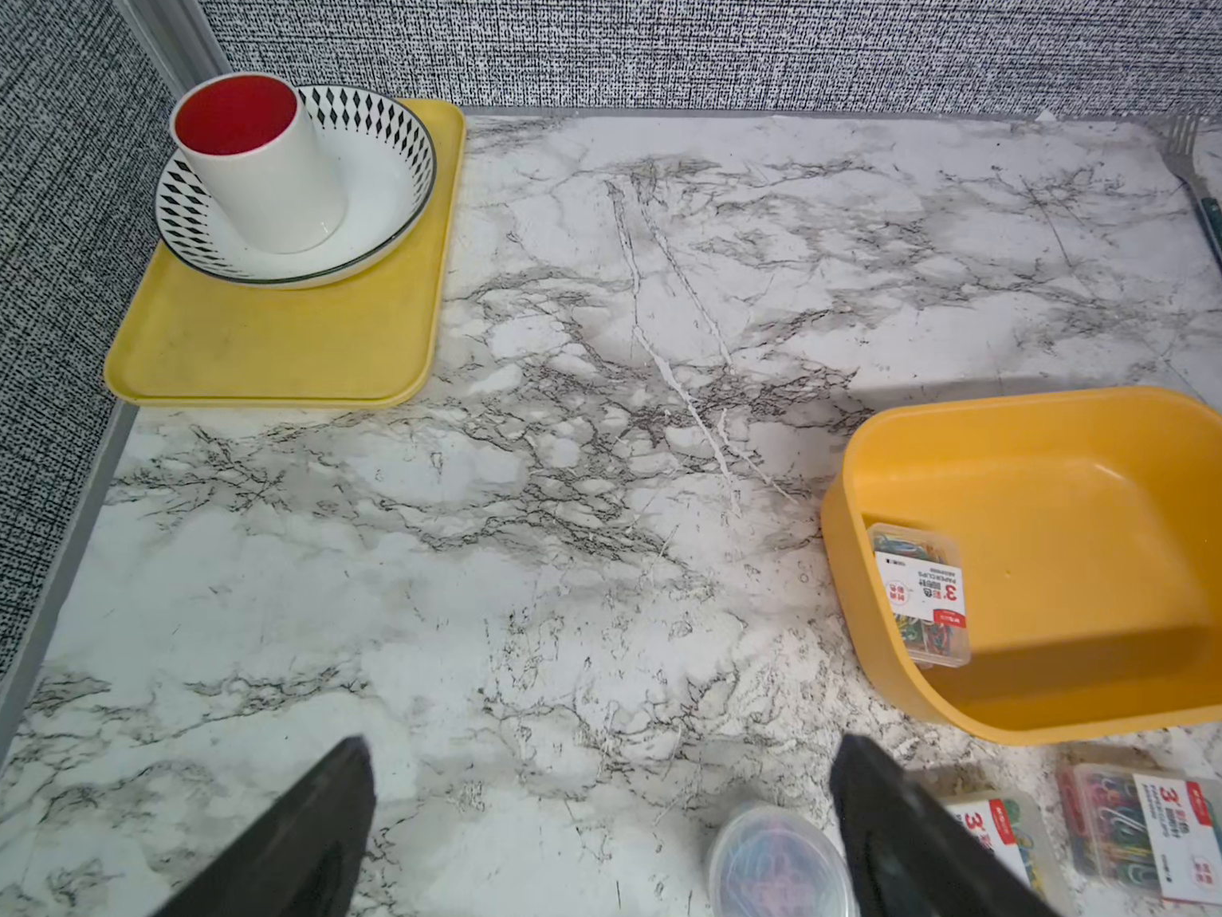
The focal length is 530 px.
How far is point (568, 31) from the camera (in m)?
0.481
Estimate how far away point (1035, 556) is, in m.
0.332
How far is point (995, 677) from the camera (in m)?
0.302
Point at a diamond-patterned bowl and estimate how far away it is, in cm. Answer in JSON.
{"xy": [372, 135], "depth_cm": 44.1}
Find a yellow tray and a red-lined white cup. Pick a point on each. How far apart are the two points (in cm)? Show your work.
Yellow tray: pixel (213, 340), depth ≈ 37.7 cm
Red-lined white cup: pixel (239, 124), depth ≈ 36.4 cm
Offset in the image plane ≈ 13.8 cm
Depth offset = 37.7 - 36.4 = 1.3 cm
Straight-line distance = √(offset in the image plane² + depth offset²) = √(13.8² + 1.3²) = 13.9 cm
